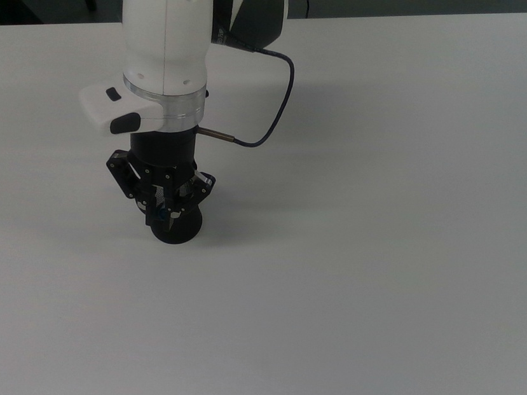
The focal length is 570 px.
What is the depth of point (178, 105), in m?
0.595
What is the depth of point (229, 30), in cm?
62.7
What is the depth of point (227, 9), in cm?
61.0
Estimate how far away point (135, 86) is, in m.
0.586
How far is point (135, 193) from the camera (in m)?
0.732
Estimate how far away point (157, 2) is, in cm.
51.8
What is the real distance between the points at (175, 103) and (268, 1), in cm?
15.1
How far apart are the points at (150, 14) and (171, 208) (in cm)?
26.8
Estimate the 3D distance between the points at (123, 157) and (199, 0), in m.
0.243
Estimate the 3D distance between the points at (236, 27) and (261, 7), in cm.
3.6
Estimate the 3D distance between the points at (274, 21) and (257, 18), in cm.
2.0
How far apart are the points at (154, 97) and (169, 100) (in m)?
0.015
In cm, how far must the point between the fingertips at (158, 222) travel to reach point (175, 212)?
4.4
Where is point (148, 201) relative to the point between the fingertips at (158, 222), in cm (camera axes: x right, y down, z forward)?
-0.5, -2.7, -3.5
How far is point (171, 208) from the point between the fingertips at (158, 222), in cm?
5.1
